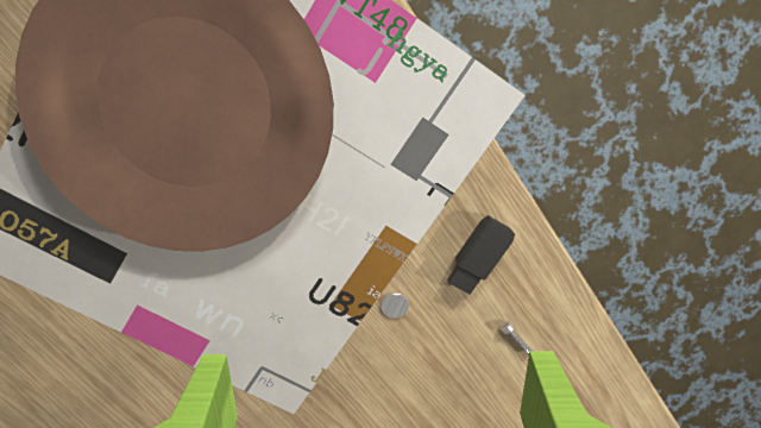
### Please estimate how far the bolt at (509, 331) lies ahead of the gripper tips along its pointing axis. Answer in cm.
23.2 cm

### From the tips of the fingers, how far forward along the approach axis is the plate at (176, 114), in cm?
24.8 cm

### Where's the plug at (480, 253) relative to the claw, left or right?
right

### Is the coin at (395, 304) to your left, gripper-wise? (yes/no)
no

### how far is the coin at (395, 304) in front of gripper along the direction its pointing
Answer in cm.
23.8 cm

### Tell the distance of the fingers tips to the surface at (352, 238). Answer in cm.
26.5 cm

